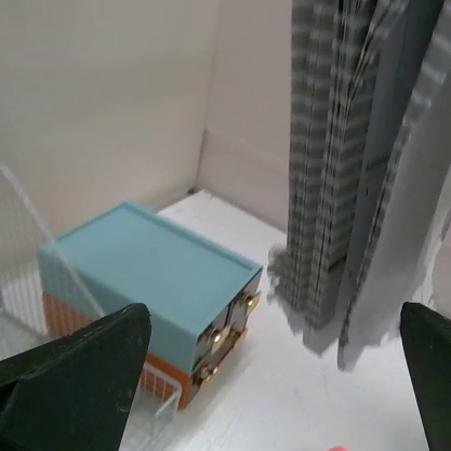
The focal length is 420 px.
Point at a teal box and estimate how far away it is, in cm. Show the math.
Location: (132, 256)
Edge pixels: (60, 236), (244, 330)
Size in the image = √((244 − 60)² + (330 − 236)²) = 207 px
Real size ≈ 27.3 cm
Distance from the camera = focal length × real size ÷ size in the image = 420 × 27.3 ÷ 207 = 55.4 cm
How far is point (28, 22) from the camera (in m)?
0.503
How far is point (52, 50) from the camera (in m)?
0.545
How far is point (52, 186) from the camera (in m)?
0.650
